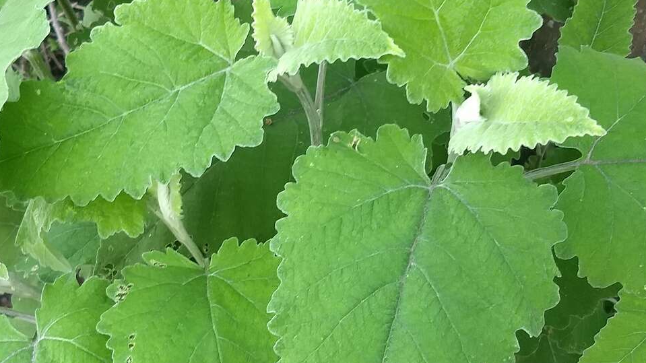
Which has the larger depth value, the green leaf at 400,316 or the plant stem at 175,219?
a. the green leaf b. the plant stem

b

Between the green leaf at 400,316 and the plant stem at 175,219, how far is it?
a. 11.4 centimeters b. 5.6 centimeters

a

